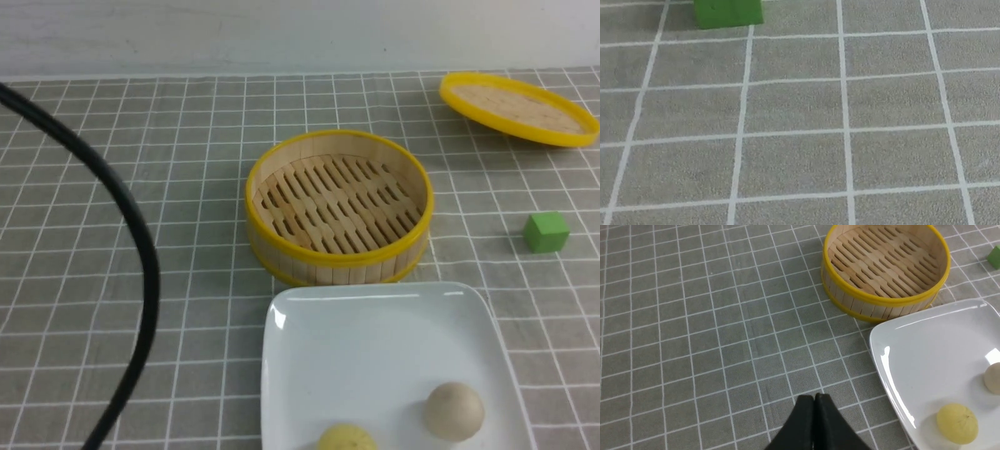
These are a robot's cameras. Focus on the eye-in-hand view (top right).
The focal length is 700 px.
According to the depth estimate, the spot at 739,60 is 37.2 centimetres from the camera.
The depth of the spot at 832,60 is 36.6 centimetres.
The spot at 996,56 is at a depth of 35.5 centimetres.
